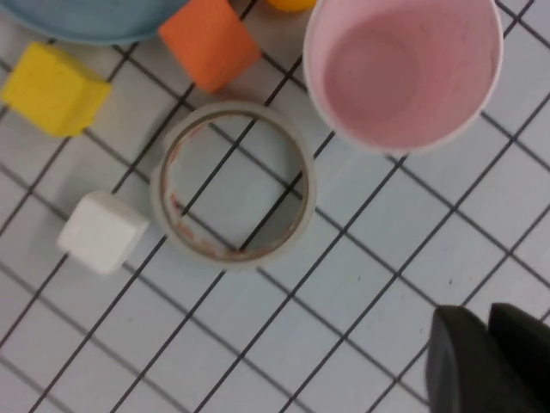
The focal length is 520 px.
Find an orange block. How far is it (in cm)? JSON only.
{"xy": [210, 39], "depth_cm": 27.4}
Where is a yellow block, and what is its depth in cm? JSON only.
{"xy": [52, 85], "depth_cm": 28.1}
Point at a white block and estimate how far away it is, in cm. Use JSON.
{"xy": [101, 232], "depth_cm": 29.3}
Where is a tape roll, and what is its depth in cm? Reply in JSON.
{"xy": [233, 185], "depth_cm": 31.1}
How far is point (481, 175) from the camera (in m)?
0.30
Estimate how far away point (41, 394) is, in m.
0.33
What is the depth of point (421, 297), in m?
0.31
